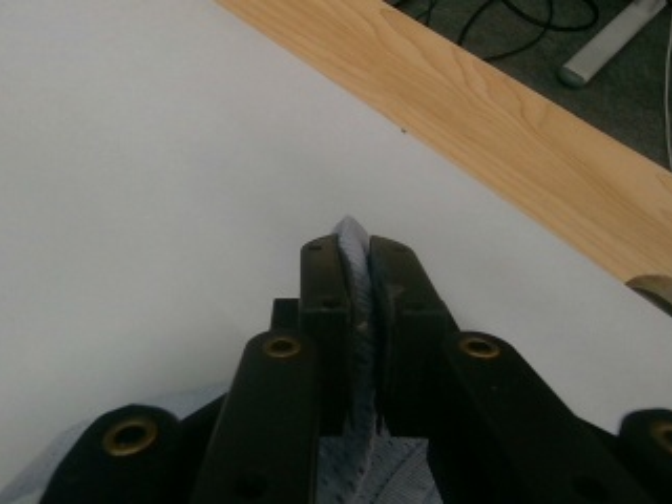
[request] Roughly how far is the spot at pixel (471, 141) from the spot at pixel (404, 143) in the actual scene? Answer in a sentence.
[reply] They're about 53 mm apart.
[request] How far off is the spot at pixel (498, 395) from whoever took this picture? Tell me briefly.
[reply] About 63 mm.
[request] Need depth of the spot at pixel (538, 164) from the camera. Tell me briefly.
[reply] Approximately 260 mm.
